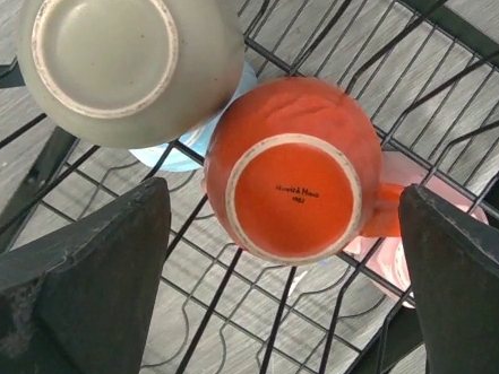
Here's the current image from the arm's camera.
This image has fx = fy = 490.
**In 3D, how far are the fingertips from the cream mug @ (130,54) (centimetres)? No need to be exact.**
6 centimetres.

